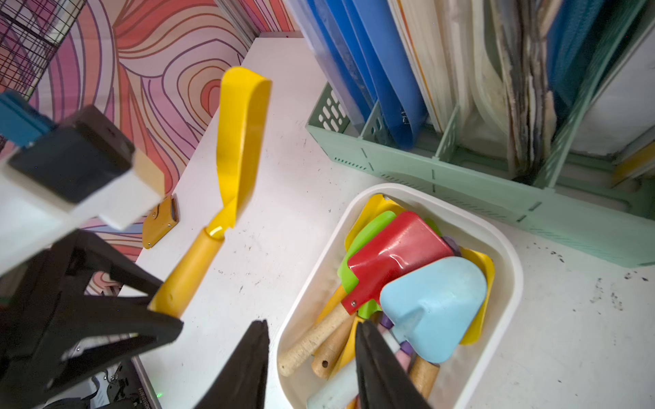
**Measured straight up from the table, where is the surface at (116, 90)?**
6.4 inches.

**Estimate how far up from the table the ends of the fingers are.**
8.3 inches.

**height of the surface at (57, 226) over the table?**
10.7 inches.

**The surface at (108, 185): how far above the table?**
10.4 inches.

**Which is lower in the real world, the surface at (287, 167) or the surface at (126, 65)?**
The surface at (287, 167).

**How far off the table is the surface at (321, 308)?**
0.7 inches.

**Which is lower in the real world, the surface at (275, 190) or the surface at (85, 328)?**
The surface at (275, 190).

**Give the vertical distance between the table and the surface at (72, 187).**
10.7 inches.

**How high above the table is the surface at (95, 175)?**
10.6 inches.

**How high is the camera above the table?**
12.1 inches.

